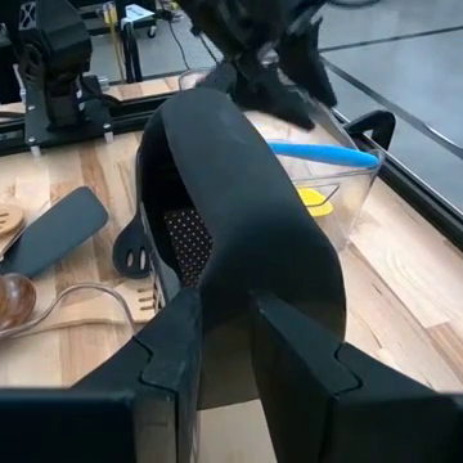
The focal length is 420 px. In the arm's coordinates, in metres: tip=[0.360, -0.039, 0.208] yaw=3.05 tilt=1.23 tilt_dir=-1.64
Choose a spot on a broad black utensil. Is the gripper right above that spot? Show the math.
Broad black utensil: pixel (58, 233)
Where the gripper would land: (225, 347)
Offset right in the image ≈ -0.153 m
Offset up in the image ≈ 0.255 m
Image right, in the arm's axes = (cos(yaw), sin(yaw)) = (cos(3.05), sin(3.05)) = (-0.996, 0.091)
Image up, in the arm's axes = (-sin(yaw), cos(yaw)) = (-0.091, -0.996)
Move = offset right × image right + offset up × image up = -0.153 × (-0.996, 0.091) + 0.255 × (-0.091, -0.996) = (0.129, -0.268) m
Target = tip + move = (0.360, -0.039) + (0.129, -0.268) = (0.489, -0.307) m
Length of the move = √(0.129² + (-0.268)²) = 0.297 m
Lined up (within 0.02 m)? 0.297 ≥ 0.02, so no
